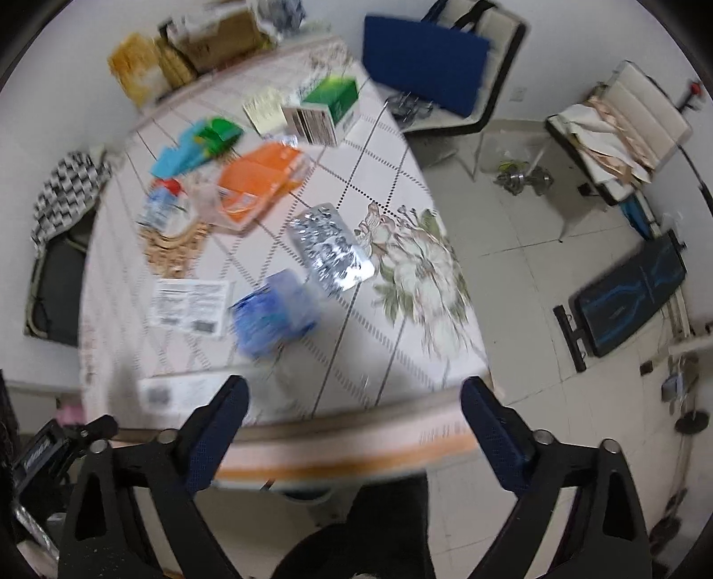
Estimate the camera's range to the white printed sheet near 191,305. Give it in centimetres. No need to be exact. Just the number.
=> 31
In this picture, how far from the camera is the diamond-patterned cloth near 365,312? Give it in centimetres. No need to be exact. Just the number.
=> 28
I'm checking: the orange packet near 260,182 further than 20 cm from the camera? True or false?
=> true
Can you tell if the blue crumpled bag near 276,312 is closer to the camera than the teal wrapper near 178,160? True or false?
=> true
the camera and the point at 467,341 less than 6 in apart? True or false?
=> false
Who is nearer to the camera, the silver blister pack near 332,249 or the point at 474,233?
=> silver blister pack near 332,249
